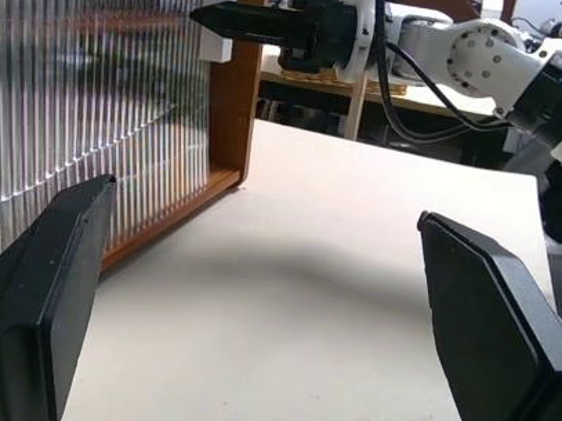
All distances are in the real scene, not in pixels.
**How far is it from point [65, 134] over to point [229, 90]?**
The actual distance between point [65, 134] and point [229, 90] is close to 23.3 cm.

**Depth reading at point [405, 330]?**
The estimated depth of point [405, 330] from the camera is 35.0 cm.

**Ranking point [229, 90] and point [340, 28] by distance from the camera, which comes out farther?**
Between point [340, 28] and point [229, 90], the one that lies farther from the camera is point [229, 90].

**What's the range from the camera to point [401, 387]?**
Point [401, 387] is at a depth of 30.4 cm.

